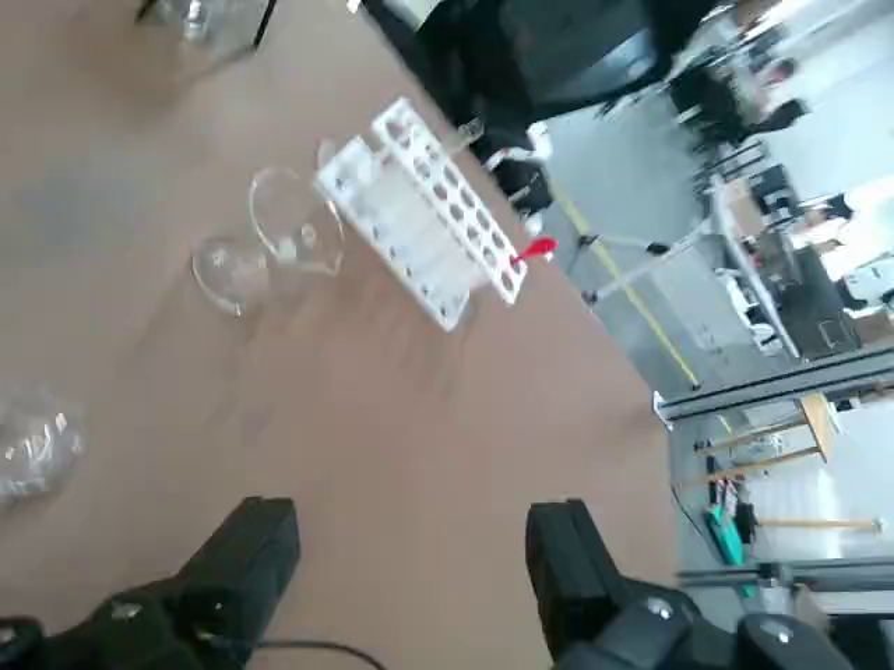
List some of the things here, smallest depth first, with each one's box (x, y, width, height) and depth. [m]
1. clear wine glass: [0, 388, 84, 114], 0.311 m
2. clear glass container: [191, 236, 80, 81], 0.437 m
3. clear glass container: [249, 168, 95, 107], 0.500 m
4. clear wine glass: [193, 141, 151, 176], 0.501 m
5. white test tube rack: [317, 98, 210, 233], 0.550 m
6. red pipette: [510, 236, 47, 29], 0.574 m
7. black office chair: [363, 0, 354, 163], 1.359 m
8. wooden stool: [673, 394, 161, 95], 2.724 m

